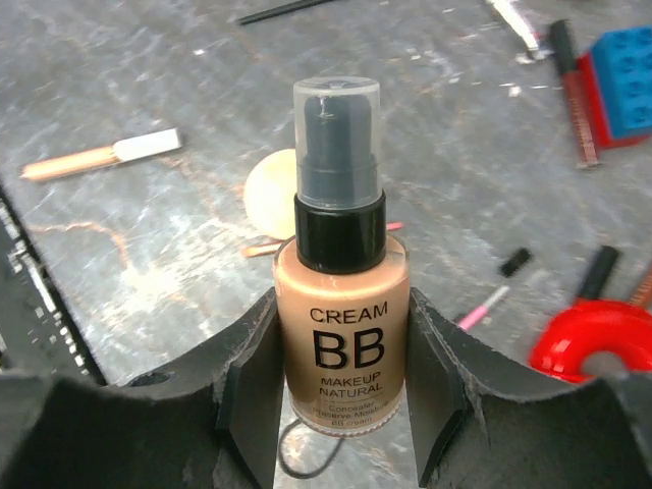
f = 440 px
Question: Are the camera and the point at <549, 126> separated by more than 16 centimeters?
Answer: Yes

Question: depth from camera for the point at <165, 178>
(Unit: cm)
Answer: Roughly 30.3 centimeters

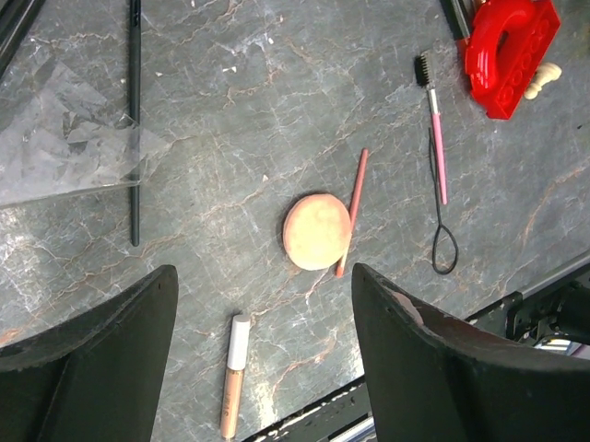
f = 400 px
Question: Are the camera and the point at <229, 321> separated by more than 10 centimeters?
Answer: Yes

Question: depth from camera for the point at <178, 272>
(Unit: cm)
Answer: Roughly 26.4 centimeters

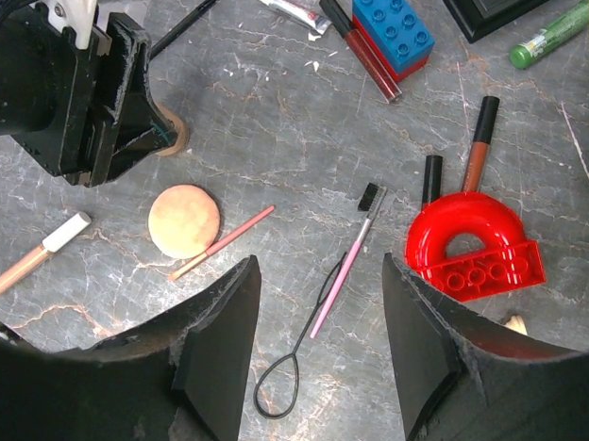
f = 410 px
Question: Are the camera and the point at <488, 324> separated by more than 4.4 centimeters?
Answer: Yes

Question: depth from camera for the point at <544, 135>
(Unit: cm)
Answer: Roughly 31.2 centimeters

